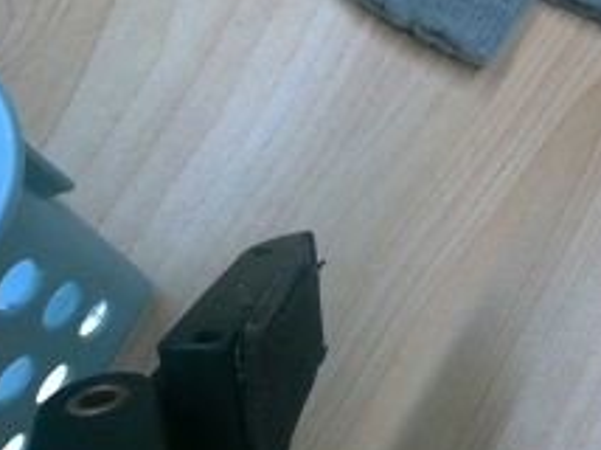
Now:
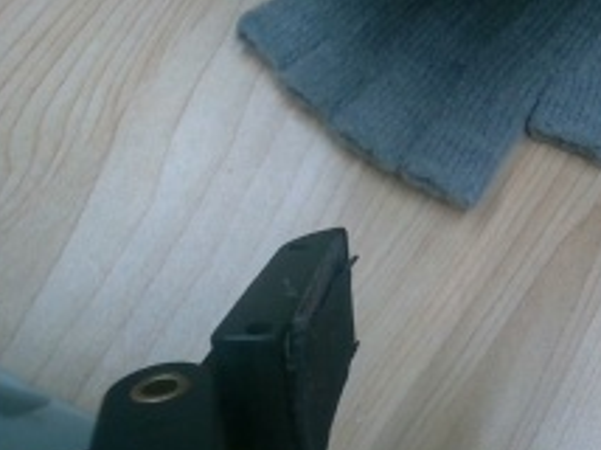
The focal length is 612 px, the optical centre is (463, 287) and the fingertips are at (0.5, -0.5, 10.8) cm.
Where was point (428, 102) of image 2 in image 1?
out of view
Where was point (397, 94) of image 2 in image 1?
out of view
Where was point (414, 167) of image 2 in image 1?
[427, 21]
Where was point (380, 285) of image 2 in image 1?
[390, 142]
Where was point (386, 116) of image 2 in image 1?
out of view
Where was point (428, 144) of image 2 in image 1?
out of view
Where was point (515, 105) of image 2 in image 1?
out of view
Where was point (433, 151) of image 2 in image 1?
[446, 6]
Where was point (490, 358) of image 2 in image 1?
[499, 214]
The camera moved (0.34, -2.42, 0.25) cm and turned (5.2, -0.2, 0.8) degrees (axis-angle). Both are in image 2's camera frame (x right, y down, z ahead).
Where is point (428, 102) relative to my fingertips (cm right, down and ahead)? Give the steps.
Same point in image 1: out of view, so can't triangulate
Estimated depth ≈ 18.3 cm
Right of the camera = (x − centre x) × depth ÷ focal length = (428 − 463) × 18.3 ÷ 612 = -1.0 cm
Down from the camera = (y − centre y) × depth ÷ focal length = (102 − 287) × 18.3 ÷ 612 = -5.5 cm
Offset = (right, down, depth) − fingertips = (-1.0, -5.5, 18.3) − (0.5, -0.5, 10.8) = (-1.5, -5.0, 7.5) cm
Would closing now pinch that exact spot? no
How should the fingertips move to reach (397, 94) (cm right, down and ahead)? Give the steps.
Same point in image 1: out of view, so can't triangulate
Estimated depth ≈ 18.3 cm
Right of the camera = (x − centre x) × depth ÷ focal length = (397 − 463) × 18.3 ÷ 612 = -2.0 cm
Down from the camera = (y − centre y) × depth ÷ focal length = (94 − 287) × 18.3 ÷ 612 = -5.8 cm
Offset = (right, down, depth) − fingertips = (-2.0, -5.8, 18.3) − (0.5, -0.5, 10.8) = (-2.5, -5.3, 7.5) cm
Would closing now pinch that exact spot? no
